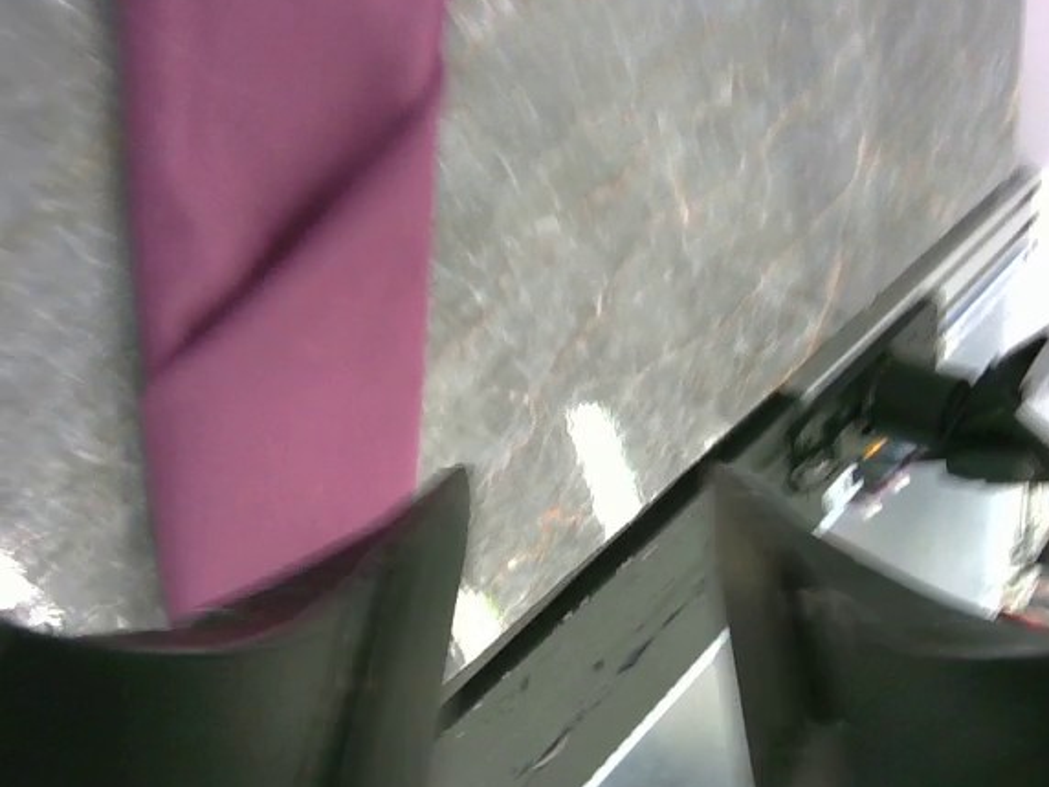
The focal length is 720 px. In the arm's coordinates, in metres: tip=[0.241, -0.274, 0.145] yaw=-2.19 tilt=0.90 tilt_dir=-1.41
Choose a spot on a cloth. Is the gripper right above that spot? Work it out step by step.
Cloth: at (283, 65)
Where the gripper would land: (354, 368)
Gap right in the picture ≈ -0.010 m
Gap up in the picture ≈ 0.090 m
Picture right, in the arm's axes = (cos(yaw), sin(yaw)) = (cos(-2.19), sin(-2.19)) = (-0.580, -0.814)
Picture up, in the arm's axes = (-sin(yaw), cos(yaw)) = (0.814, -0.580)
Move = gap right × picture right + gap up × picture up = -0.010 × (-0.580, -0.814) + 0.090 × (0.814, -0.580) = (0.079, -0.044) m
Goal = tip + move = (0.241, -0.274) + (0.079, -0.044) = (0.320, -0.318) m
Distance to move = √(0.079² + (-0.044)²) = 0.090 m
Lined up (within 0.02 m)? 0.090 ≥ 0.02, so no
